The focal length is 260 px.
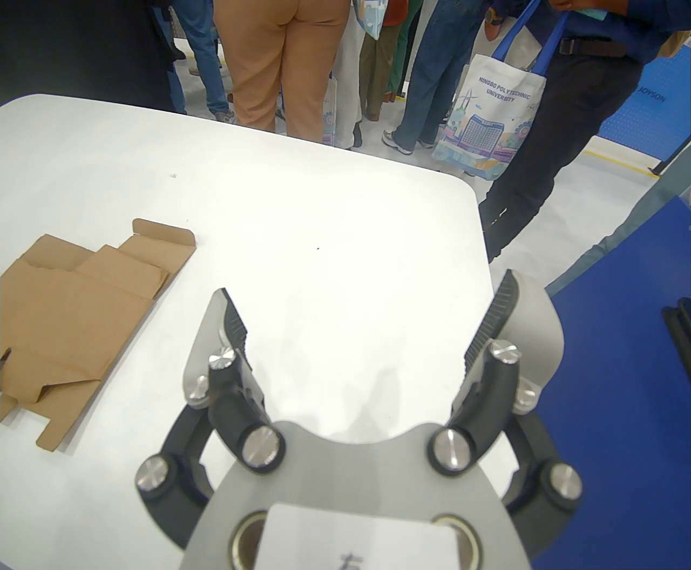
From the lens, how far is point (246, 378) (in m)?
0.082

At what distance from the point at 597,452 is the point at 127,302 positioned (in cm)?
52.7

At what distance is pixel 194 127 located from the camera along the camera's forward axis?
1.498 ft

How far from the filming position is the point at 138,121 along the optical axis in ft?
1.456

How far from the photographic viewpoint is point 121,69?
69.9 centimetres

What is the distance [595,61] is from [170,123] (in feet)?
3.452

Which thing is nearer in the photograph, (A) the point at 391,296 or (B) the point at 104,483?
(B) the point at 104,483

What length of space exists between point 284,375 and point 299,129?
3.314 ft

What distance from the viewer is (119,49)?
0.668 metres

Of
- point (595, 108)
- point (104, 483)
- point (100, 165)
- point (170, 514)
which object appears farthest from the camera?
point (595, 108)

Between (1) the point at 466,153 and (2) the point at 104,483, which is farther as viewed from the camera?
(1) the point at 466,153

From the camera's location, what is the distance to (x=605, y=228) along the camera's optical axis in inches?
65.62

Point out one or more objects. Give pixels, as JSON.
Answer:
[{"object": "carton", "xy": [70, 318]}]

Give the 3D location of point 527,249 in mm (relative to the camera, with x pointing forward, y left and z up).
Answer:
(1423, -914, 102)

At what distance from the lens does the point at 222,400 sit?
2.63 inches

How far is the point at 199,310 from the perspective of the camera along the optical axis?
0.834 feet

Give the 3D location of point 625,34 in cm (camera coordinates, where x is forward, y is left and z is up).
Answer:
(59.0, -66.6, 59.2)

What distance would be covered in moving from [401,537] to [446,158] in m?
1.163
